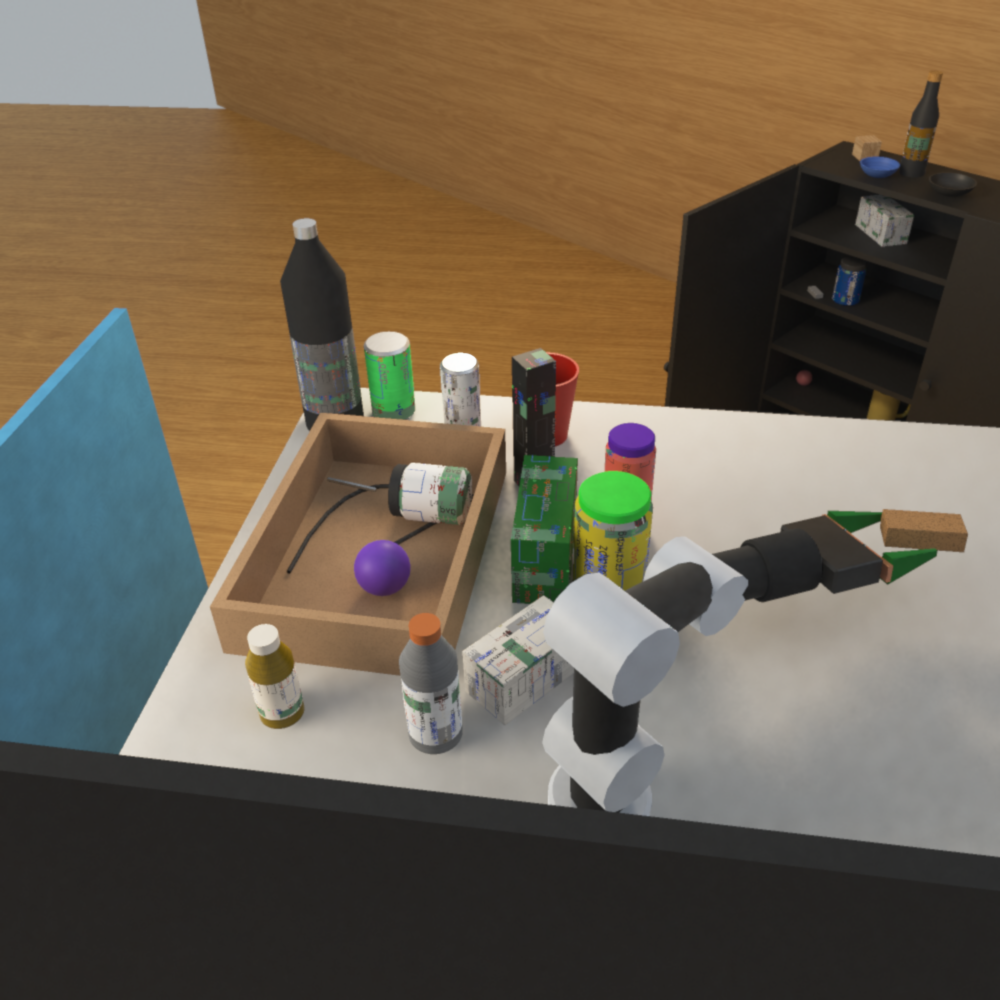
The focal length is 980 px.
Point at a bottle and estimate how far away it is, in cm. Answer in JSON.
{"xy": [273, 678], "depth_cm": 98.4}
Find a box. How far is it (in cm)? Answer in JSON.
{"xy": [533, 407], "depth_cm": 124.1}
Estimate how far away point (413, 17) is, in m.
4.141
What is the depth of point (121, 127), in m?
5.348
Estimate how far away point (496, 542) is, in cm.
125.4
